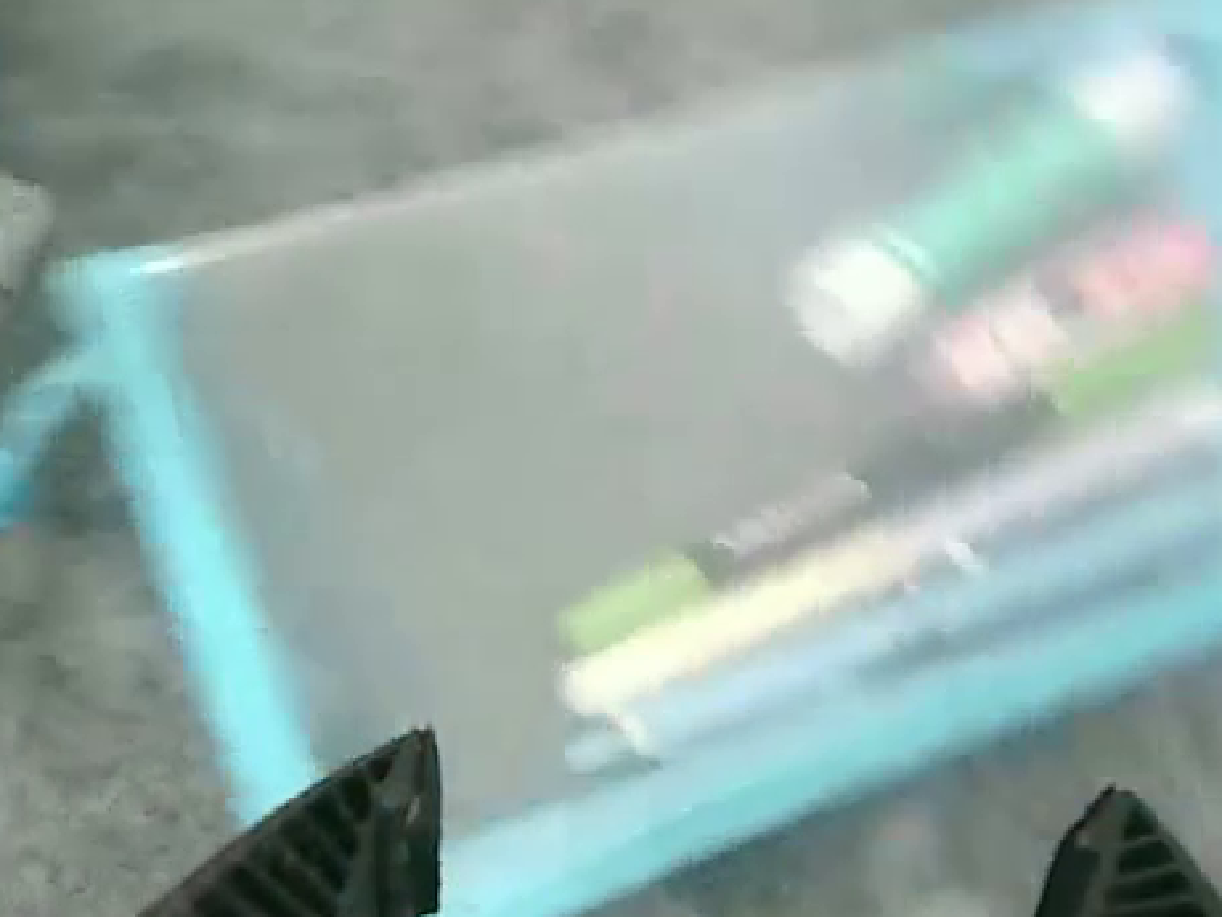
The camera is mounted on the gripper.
1. Tell me how wide the white cap is.
roughly 0.9 inches
2. Tell me the distance between the camera and the white cap.
Close to 9.0 inches.
